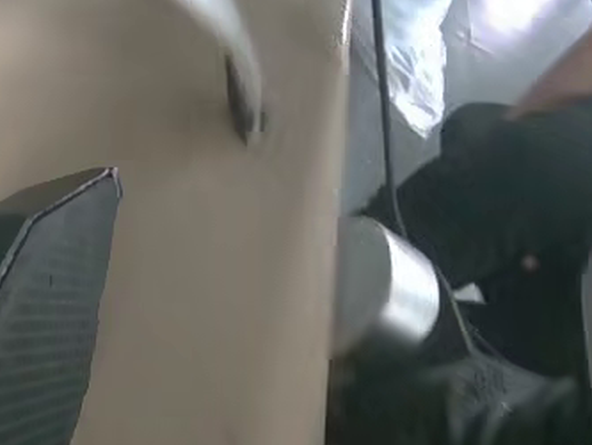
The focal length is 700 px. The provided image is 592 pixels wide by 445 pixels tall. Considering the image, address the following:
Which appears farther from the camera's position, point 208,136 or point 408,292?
point 408,292

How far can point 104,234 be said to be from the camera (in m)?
0.10

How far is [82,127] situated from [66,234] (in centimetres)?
10.3

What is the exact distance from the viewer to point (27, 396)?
71mm

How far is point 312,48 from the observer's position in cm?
24.5

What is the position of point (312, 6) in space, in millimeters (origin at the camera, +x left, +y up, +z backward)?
(-6, 81, -259)

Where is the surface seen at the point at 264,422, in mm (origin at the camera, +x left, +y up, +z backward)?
(7, -44, -163)

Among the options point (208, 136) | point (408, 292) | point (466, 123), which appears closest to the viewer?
point (208, 136)

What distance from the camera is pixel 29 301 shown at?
7.1 cm

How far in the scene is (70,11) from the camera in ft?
0.64

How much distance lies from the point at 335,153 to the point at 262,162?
0.03m

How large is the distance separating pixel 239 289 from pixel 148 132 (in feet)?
0.16

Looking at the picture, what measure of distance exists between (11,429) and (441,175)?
849 millimetres

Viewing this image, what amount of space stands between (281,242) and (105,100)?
6.0 cm

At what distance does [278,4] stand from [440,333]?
217 mm

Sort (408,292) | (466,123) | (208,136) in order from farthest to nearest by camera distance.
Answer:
1. (466,123)
2. (408,292)
3. (208,136)

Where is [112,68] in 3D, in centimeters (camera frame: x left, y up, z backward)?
(5.0, 4.2, -19.2)

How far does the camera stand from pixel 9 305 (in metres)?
0.07

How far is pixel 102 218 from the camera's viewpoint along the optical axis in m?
0.10

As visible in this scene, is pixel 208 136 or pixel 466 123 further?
pixel 466 123

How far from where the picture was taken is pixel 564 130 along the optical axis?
0.82 m

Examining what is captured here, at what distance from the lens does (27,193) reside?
0.09 meters
